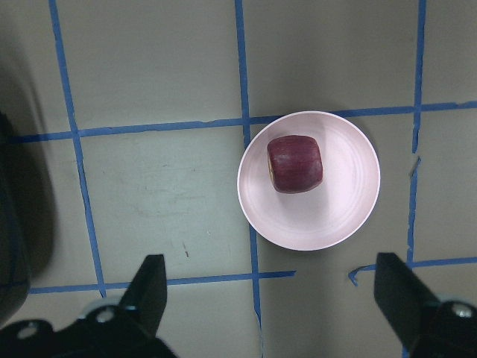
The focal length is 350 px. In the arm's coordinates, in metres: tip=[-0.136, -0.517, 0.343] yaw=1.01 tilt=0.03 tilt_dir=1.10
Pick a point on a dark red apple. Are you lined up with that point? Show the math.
Dark red apple: pixel (295, 167)
Spot straight below the gripper: (250, 158)
Error right in the picture ≈ 0.052 m
Error up in the picture ≈ -0.003 m
Picture right, in the arm's axes = (cos(yaw), sin(yaw)) = (cos(1.01), sin(1.01)) = (0.532, 0.847)
Picture up, in the arm's axes = (-sin(yaw), cos(yaw)) = (-0.847, 0.532)
Move = error right × picture right + error up × picture up = 0.052 × (0.532, 0.847) + (-0.003) × (-0.847, 0.532) = (0.030, 0.042) m
Target = tip + move = (-0.136, -0.517) + (0.030, 0.042) = (-0.106, -0.475) m
Length of the move = √(0.030² + 0.042²) = 0.052 m
Lined up (within 0.02 m)? 0.052 ≥ 0.02, so no
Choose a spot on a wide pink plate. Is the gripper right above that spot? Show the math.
Wide pink plate: pixel (315, 219)
Spot straight below the gripper: (250, 158)
Error right in the picture ≈ 0.095 m
Error up in the picture ≈ -0.094 m
Picture right, in the arm's axes = (cos(yaw), sin(yaw)) = (cos(1.01), sin(1.01)) = (0.532, 0.847)
Picture up, in the arm's axes = (-sin(yaw), cos(yaw)) = (-0.847, 0.532)
Move = error right × picture right + error up × picture up = 0.095 × (0.532, 0.847) + (-0.094) × (-0.847, 0.532) = (0.130, 0.030) m
Target = tip + move = (-0.136, -0.517) + (0.130, 0.030) = (-0.006, -0.487) m
Length of the move = √(0.130² + 0.030²) = 0.133 m
Lined up (within 0.02 m)? 0.133 ≥ 0.02, so no
